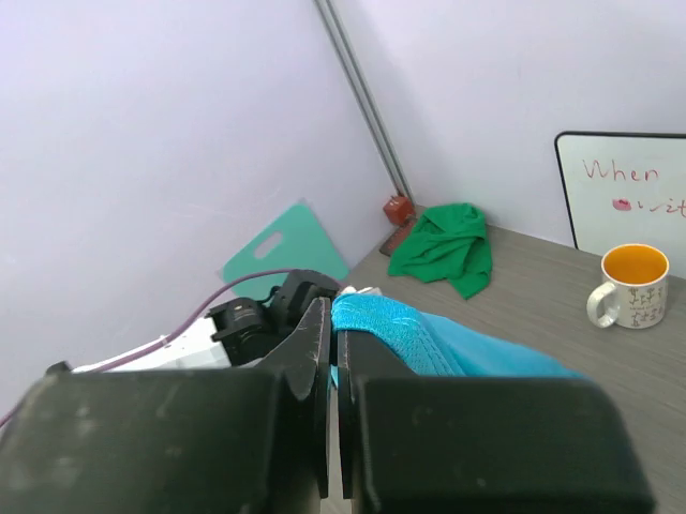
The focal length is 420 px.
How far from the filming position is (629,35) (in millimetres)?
520

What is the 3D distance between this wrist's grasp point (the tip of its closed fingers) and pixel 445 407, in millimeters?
116

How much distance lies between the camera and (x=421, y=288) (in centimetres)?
94.9

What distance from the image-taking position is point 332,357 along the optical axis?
10.5 cm

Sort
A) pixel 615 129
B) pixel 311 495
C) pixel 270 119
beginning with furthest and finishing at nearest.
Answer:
pixel 270 119 → pixel 615 129 → pixel 311 495

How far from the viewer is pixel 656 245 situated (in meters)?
0.704

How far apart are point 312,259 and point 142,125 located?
47.3cm

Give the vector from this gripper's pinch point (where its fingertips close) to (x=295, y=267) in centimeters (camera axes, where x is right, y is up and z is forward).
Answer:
(-11.5, -0.7, 85.9)

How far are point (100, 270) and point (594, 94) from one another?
2.823ft

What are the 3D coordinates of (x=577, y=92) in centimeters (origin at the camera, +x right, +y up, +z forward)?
(34.6, 24.5, 61.9)

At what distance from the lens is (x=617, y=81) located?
0.567 metres

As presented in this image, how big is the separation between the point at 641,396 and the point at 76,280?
941mm

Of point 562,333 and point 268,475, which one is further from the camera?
point 562,333

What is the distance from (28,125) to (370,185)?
0.705 metres

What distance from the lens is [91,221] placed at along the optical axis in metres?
0.725

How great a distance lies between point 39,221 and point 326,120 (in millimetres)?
585

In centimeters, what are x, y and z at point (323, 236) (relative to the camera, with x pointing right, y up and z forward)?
(-5.3, 5.0, 102.7)

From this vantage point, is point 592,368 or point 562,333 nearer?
point 592,368

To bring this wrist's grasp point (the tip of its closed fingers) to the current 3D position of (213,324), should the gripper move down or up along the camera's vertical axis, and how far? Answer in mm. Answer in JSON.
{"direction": "down", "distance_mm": 67}

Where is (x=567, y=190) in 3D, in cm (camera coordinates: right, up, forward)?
(40.3, 12.0, 75.3)

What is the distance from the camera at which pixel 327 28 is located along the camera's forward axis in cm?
87.2

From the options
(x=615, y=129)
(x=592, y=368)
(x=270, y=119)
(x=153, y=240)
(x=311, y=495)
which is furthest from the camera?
(x=270, y=119)

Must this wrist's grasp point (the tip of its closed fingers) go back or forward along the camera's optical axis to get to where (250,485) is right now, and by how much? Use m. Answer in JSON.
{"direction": "back", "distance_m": 0.114}

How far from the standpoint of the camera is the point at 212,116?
794 mm

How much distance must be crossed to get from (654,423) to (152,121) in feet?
3.033

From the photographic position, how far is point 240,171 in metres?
0.860

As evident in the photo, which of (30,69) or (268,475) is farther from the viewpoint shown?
(30,69)
